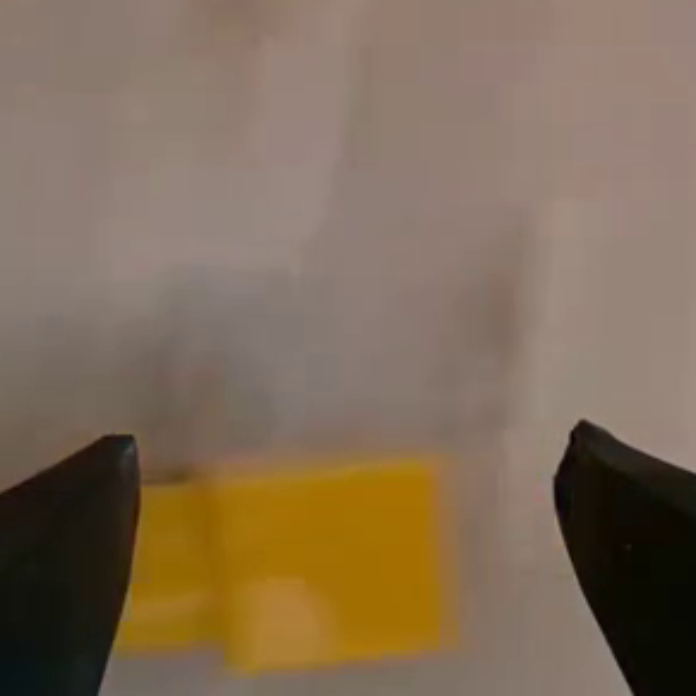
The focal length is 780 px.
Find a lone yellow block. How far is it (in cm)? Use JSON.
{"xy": [294, 565], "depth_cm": 11.7}
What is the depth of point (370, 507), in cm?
12.0
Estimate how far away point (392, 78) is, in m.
0.161
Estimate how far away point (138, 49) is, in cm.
14.9
